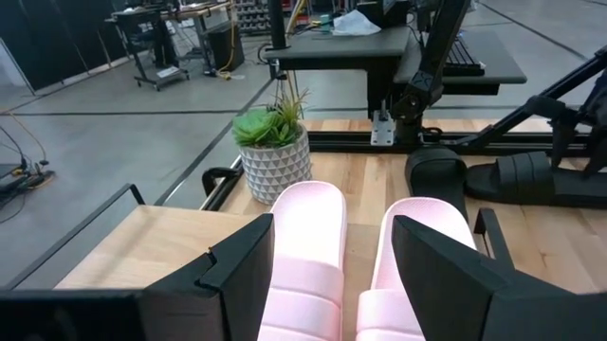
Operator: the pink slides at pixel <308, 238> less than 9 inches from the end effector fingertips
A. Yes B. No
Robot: A.
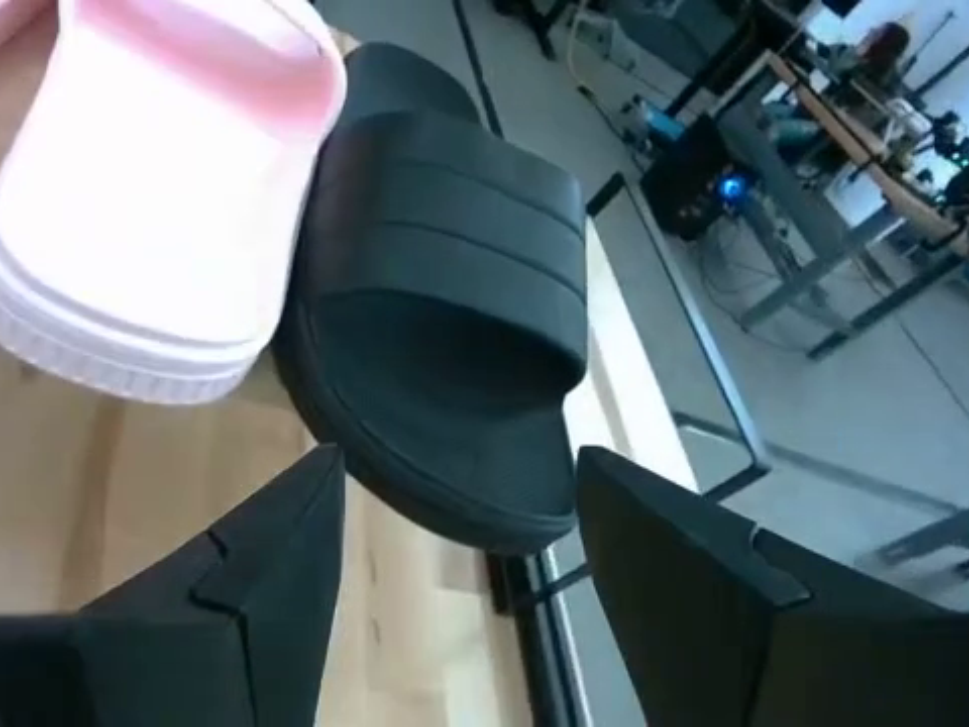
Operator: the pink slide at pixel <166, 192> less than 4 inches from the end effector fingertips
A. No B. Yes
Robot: A.
